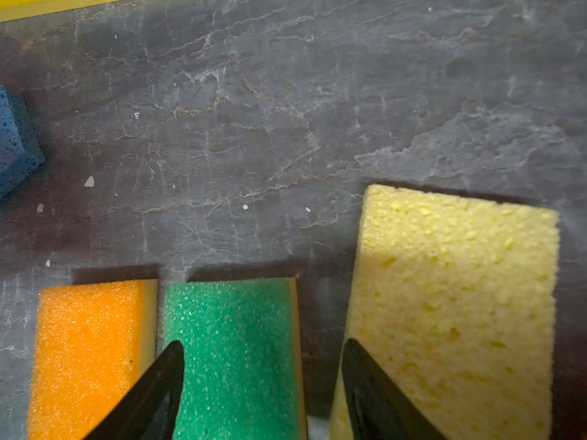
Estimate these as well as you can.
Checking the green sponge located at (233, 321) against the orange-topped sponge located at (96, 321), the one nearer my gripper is the green sponge.
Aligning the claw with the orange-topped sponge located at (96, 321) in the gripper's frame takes 0.091 m to the left and 0.028 m down.
